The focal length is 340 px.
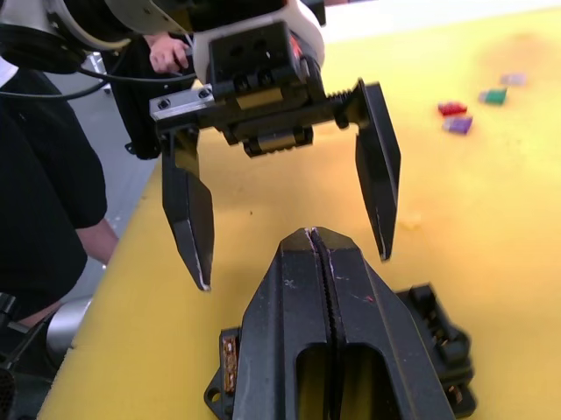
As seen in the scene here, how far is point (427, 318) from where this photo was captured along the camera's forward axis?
13.7 cm

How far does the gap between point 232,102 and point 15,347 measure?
34.0 centimetres

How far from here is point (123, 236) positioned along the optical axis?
23.1cm

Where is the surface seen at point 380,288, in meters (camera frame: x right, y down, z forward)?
(0.020, 0.016, 0.071)

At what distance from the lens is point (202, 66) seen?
0.16 m

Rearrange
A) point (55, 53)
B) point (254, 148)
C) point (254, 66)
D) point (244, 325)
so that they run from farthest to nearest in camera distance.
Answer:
point (55, 53)
point (254, 148)
point (254, 66)
point (244, 325)

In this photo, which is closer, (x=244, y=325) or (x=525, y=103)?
(x=244, y=325)

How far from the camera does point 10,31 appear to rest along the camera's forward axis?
0.23 meters

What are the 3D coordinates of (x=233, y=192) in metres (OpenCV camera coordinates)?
(-0.036, -0.011, 0.242)

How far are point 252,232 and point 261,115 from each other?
80 mm

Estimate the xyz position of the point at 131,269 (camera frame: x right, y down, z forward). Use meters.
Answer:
(-0.093, 0.036, 0.207)

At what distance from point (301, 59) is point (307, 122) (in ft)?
0.10

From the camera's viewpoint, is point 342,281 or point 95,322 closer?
point 342,281

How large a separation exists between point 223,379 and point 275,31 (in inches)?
5.52

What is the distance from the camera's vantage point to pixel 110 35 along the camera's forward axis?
0.798ft

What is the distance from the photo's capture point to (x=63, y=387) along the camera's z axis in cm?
16.1

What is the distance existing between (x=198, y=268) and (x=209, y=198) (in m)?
0.04

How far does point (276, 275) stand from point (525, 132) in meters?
0.25

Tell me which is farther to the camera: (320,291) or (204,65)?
(204,65)

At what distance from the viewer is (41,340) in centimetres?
32.2

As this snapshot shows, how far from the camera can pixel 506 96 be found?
11.03 inches

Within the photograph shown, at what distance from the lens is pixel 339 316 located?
2.48 inches

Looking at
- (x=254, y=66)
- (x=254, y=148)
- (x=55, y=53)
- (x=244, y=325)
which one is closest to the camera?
(x=244, y=325)
